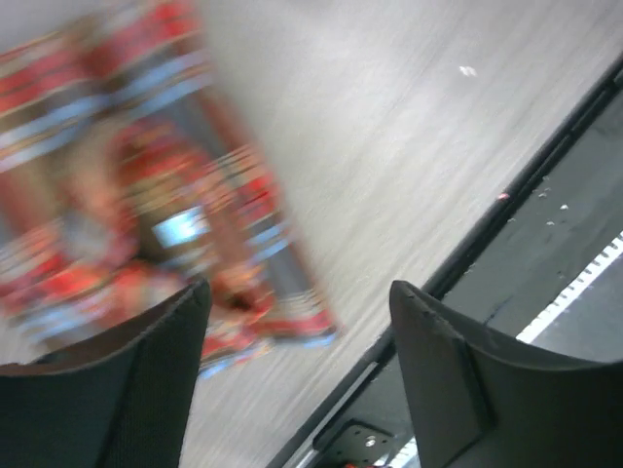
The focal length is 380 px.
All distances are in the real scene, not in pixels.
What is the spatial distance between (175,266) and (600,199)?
37.6 centimetres

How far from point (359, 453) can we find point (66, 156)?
0.454 meters

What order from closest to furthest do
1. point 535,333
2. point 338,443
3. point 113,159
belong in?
point 113,159
point 535,333
point 338,443

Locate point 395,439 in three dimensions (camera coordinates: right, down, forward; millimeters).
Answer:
(103, 252, 471)

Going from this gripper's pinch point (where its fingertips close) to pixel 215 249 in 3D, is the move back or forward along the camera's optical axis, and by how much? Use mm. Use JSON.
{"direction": "forward", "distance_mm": 134}

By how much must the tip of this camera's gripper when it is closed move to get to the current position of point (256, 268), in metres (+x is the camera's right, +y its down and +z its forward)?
(-0.039, 0.006, 0.139)

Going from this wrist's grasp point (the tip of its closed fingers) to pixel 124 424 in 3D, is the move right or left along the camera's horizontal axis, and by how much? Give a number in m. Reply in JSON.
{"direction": "left", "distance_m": 0.034}

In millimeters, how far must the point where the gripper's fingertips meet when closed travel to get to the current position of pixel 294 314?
178

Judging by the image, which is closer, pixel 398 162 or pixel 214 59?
pixel 214 59

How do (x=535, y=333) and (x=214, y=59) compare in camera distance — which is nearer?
(x=214, y=59)

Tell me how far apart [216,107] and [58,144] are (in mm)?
107

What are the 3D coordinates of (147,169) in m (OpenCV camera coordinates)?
(-0.112, -0.045, 0.258)

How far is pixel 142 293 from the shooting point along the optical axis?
0.957 ft

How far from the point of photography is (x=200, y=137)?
0.253m

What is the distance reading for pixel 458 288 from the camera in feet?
1.243

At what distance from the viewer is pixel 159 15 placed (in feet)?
0.757

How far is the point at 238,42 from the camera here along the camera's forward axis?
26.4cm

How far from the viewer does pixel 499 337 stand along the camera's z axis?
0.089m

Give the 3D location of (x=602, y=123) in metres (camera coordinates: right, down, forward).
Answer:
(0.241, -0.094, 0.315)

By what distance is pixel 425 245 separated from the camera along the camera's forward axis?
0.353m

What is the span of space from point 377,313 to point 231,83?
25.0cm

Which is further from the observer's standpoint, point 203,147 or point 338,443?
point 338,443

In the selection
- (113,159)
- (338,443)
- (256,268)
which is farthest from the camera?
(338,443)

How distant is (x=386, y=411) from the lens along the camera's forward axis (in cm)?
44.9

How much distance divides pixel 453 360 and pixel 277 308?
237mm

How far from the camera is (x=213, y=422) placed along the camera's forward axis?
43.4 centimetres

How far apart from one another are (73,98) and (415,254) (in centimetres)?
29.3
